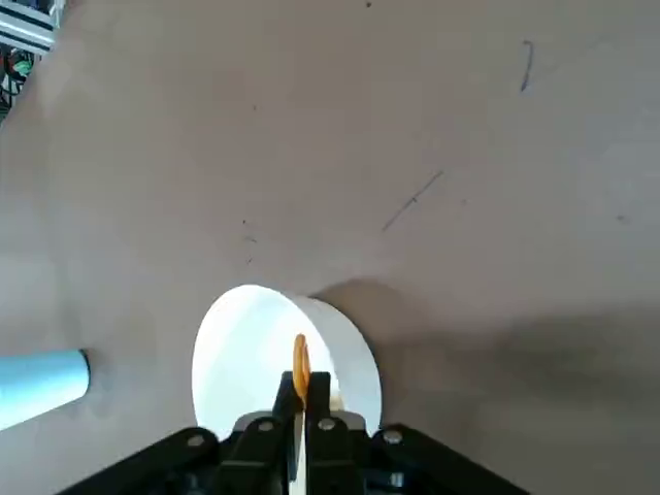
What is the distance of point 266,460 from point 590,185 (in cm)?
14.8

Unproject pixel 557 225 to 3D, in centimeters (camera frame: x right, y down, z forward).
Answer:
(9.0, -1.0, 15.8)

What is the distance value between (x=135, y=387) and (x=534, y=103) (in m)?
0.41

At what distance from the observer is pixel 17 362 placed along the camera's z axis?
1.365 ft

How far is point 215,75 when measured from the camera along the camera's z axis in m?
0.31

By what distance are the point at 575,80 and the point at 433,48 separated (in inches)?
2.65

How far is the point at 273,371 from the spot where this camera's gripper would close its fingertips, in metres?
0.10

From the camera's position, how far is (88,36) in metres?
0.47

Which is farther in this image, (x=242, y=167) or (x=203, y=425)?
(x=242, y=167)

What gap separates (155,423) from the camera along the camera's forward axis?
362mm

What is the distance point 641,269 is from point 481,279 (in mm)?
58

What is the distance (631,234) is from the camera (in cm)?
14.3

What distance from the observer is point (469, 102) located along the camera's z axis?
0.18 m

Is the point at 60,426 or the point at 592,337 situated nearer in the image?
the point at 592,337

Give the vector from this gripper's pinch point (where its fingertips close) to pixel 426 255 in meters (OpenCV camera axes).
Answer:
(0.055, -0.052, 0.039)

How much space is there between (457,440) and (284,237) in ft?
0.49

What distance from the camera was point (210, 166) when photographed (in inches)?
12.19

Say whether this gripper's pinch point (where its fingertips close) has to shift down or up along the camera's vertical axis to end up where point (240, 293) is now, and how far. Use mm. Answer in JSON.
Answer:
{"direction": "up", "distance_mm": 30}

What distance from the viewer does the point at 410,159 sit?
20.0 centimetres

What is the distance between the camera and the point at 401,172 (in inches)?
8.00

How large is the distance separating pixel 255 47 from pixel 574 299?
0.25m

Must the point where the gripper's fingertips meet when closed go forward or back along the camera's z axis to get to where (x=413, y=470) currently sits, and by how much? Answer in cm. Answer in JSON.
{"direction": "back", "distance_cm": 6.5}

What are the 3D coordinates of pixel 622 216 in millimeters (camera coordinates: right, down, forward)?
(106, -12, 145)

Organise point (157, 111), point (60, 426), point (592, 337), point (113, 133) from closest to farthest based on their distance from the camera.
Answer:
point (592, 337) < point (157, 111) < point (113, 133) < point (60, 426)

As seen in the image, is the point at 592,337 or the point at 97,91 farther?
the point at 97,91

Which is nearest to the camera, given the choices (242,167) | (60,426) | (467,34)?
(467,34)

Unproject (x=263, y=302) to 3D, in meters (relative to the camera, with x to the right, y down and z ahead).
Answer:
(-0.040, 0.031, 0.234)
